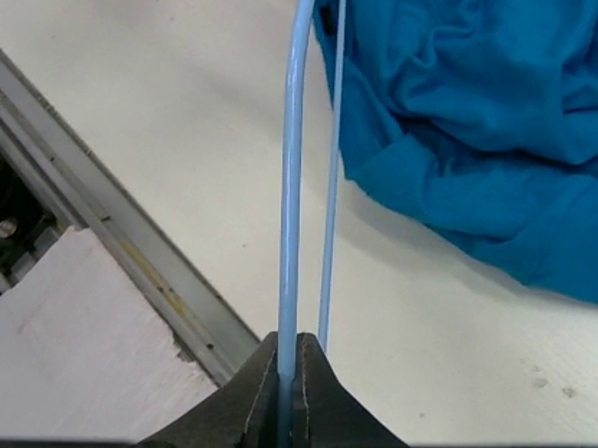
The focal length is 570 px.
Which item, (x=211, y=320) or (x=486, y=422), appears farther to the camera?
(x=211, y=320)

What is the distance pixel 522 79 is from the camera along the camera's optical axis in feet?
0.957

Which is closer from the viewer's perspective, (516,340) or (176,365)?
(516,340)

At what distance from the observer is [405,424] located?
0.319m

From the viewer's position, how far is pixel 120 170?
0.480 metres

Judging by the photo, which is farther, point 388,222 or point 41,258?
point 41,258

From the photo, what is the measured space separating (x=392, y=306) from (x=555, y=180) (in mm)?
119

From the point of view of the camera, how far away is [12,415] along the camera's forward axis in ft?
1.406

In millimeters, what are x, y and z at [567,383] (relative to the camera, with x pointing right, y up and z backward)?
(146, -87, -295)

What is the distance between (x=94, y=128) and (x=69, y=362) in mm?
207

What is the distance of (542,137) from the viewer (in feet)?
0.980

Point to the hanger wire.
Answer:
[294, 186]

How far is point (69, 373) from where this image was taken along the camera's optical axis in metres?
0.422

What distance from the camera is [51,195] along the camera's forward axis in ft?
1.661

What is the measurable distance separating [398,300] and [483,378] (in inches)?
2.74

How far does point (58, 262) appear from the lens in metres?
0.467

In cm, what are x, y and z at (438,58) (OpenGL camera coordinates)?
(8.0, 9.4, -33.1)

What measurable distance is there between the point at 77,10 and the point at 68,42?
0.121ft
